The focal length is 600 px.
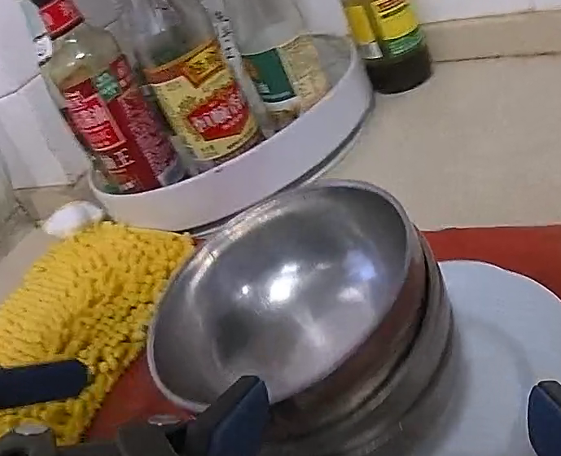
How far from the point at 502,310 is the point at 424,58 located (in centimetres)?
37.1

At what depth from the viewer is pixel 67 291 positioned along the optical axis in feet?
1.729

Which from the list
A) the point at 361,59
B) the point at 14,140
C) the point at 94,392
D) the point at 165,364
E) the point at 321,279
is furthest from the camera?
the point at 14,140

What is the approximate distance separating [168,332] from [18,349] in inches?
13.56

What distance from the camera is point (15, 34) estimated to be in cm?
59.6

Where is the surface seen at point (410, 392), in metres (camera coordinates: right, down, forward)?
(0.040, 0.052, 0.184)

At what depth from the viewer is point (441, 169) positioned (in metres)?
0.451

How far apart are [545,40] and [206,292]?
0.465 meters

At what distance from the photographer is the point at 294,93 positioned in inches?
19.33

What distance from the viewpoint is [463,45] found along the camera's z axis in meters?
0.586

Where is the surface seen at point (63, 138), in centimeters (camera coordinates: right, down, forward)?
(-25.1, -10.2, 65.8)

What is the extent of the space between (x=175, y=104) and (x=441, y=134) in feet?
0.722

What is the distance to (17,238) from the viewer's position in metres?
0.724

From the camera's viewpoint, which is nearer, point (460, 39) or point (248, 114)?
point (248, 114)

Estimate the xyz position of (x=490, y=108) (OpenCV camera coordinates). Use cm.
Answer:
(17.9, -10.5, 49.7)

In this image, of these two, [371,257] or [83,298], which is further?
[83,298]

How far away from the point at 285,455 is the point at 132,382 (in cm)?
24.3

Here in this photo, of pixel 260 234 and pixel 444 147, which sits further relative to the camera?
pixel 444 147

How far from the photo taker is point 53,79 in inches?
18.63

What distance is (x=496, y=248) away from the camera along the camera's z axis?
0.350 meters

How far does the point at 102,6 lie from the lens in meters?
0.606

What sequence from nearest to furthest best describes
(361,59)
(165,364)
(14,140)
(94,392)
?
(165,364), (94,392), (361,59), (14,140)

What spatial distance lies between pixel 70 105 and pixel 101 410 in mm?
243
